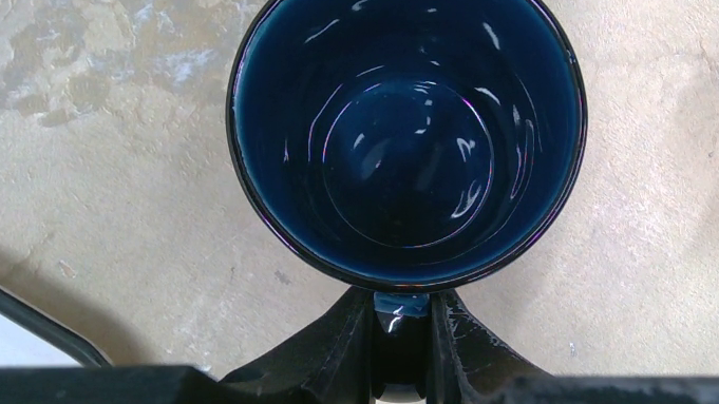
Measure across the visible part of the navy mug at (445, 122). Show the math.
Actual span: about 8.8 cm
Opposite edges: (227, 122), (585, 122)
Span in the image = 585 - 227 = 358 px
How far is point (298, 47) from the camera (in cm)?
12.5
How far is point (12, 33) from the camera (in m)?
0.205
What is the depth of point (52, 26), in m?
0.207
